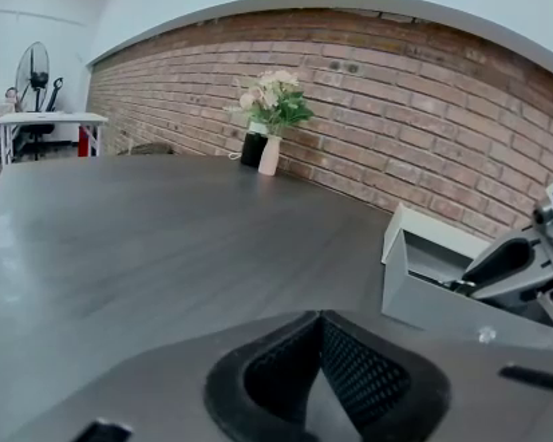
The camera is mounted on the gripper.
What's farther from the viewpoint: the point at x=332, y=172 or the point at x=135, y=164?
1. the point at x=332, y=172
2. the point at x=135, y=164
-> 1.
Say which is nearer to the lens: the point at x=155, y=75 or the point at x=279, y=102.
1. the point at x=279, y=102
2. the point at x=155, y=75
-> 1.
